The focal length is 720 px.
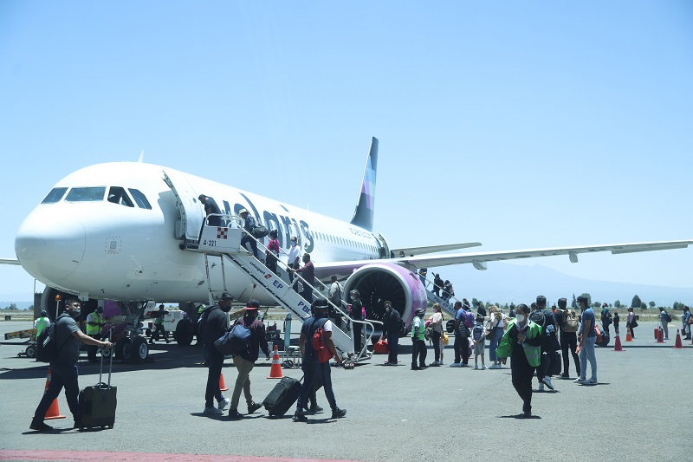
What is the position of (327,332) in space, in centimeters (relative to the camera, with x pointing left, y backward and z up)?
(24, -891, -126)

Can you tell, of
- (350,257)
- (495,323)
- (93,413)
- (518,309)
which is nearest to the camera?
(93,413)

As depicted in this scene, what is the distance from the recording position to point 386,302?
16328 mm

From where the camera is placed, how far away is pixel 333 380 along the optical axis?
12812mm

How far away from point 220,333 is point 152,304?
781 centimetres

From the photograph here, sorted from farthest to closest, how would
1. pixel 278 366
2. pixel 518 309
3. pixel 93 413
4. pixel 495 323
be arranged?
pixel 495 323
pixel 278 366
pixel 518 309
pixel 93 413

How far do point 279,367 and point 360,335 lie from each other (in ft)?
15.9

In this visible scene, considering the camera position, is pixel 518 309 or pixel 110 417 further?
pixel 518 309

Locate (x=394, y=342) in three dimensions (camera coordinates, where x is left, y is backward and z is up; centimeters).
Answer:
(-108, -1606, -250)

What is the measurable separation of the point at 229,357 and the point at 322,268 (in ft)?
13.8

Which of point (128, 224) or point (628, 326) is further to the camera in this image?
point (628, 326)

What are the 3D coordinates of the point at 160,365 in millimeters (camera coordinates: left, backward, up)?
(3979, -15344, -2875)

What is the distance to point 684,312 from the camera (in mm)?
30516

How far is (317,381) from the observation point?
921 centimetres

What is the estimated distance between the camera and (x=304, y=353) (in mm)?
9039

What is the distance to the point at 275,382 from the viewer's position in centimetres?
1238

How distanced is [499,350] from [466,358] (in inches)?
279

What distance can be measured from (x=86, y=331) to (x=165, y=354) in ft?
6.87

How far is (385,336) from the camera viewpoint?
18125 mm

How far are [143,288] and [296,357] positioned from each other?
363cm

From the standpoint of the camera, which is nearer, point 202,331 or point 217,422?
point 217,422

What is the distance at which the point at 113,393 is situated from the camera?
7988mm

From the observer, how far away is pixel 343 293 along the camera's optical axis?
18.8 m
